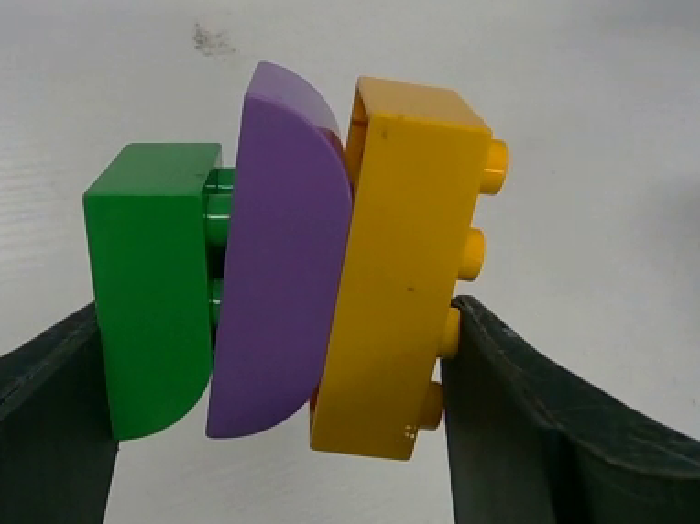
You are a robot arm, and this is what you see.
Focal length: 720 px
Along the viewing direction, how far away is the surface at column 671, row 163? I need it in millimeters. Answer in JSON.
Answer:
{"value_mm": 407}
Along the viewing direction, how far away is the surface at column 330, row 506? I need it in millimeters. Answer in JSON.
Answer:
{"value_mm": 296}
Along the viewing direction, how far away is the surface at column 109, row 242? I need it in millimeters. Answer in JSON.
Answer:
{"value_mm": 110}
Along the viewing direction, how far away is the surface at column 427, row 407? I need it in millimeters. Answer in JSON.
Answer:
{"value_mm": 128}
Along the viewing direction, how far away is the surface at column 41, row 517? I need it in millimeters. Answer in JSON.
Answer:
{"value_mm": 97}
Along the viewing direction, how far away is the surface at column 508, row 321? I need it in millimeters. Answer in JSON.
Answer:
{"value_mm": 346}
